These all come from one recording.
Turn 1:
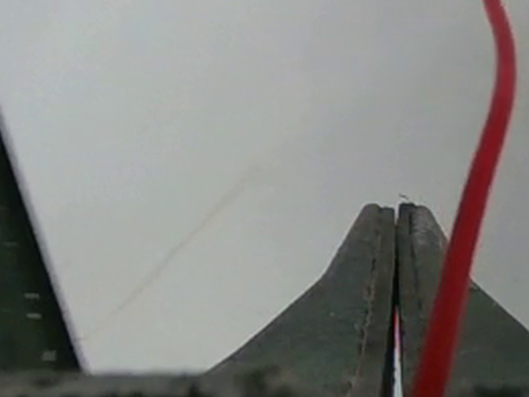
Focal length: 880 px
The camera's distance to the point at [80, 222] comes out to 0.289 meters.
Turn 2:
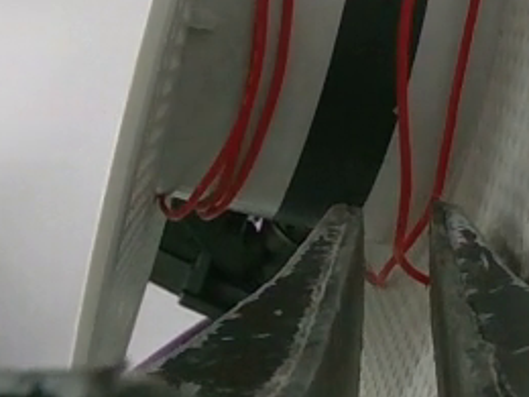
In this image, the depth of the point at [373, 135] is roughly 0.202 meters.
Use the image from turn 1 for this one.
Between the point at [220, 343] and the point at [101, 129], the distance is 0.081 meters.
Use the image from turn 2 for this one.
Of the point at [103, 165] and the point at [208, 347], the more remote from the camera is the point at [103, 165].
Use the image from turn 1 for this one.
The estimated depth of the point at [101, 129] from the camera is 0.293 meters.
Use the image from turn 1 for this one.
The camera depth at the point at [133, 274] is 0.281 meters.
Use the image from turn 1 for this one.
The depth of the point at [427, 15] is 0.266 meters.
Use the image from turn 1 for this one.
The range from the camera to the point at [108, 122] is 0.293 meters.
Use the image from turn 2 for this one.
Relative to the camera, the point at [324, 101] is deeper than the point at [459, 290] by 0.095 meters.
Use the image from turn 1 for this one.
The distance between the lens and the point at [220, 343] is 0.268 meters.
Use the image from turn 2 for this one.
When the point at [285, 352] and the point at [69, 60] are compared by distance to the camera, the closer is the point at [285, 352].
